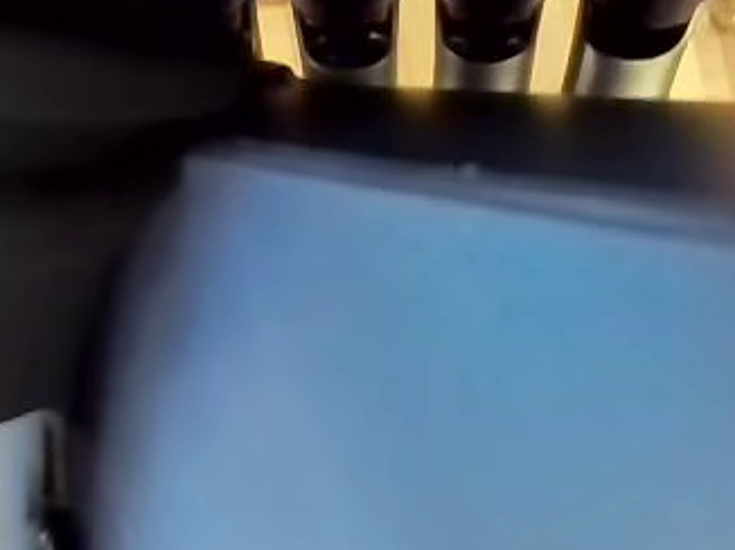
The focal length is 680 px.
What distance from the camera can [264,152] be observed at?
0.067 meters

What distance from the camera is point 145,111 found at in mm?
66

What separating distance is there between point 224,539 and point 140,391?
0.071 ft

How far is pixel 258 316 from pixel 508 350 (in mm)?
27

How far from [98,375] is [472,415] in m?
0.053

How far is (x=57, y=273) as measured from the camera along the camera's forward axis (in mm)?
72

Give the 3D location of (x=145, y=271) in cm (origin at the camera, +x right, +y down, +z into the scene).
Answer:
(-2.5, 0.0, 7.8)

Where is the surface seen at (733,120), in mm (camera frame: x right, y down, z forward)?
(36, -15, 70)

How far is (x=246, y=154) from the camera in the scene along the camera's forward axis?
0.224ft

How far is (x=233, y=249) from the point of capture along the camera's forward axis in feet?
0.232

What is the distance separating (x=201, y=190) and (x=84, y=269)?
0.62 inches

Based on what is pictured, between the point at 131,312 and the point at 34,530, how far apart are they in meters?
0.043

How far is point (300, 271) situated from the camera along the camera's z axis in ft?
0.218

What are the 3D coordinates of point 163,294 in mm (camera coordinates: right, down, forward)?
(-23, 2, 77)

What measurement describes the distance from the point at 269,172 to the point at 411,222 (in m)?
0.015

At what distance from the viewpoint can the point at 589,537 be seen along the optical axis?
0.187 feet

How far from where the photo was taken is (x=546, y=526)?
5.8 centimetres

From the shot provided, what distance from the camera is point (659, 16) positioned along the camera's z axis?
0.096m
